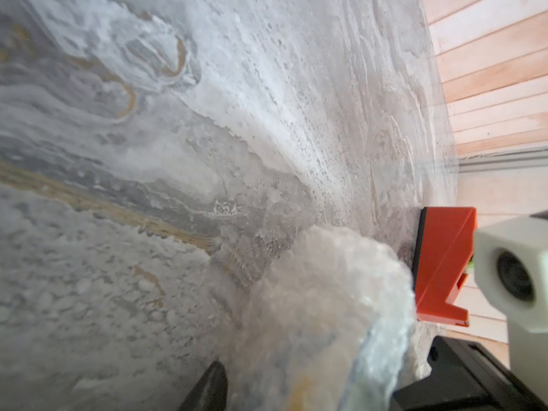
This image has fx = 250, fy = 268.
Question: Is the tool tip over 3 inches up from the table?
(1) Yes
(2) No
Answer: 2

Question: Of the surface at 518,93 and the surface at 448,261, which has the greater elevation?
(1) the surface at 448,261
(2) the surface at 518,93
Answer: 2

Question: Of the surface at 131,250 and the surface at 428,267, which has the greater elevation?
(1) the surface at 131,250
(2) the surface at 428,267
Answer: 2

